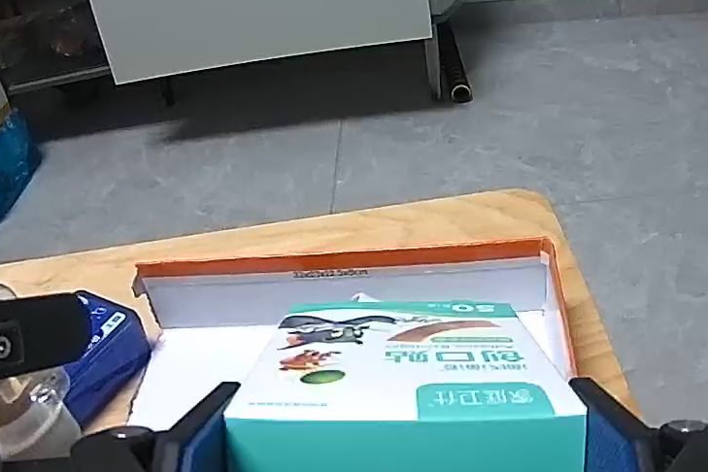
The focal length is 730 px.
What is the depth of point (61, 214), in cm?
130.9
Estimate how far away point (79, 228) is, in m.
1.261
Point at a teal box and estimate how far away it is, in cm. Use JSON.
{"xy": [403, 421], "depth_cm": 12.0}
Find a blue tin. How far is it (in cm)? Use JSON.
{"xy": [112, 348], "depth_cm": 37.8}
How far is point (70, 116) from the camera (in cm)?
165.9
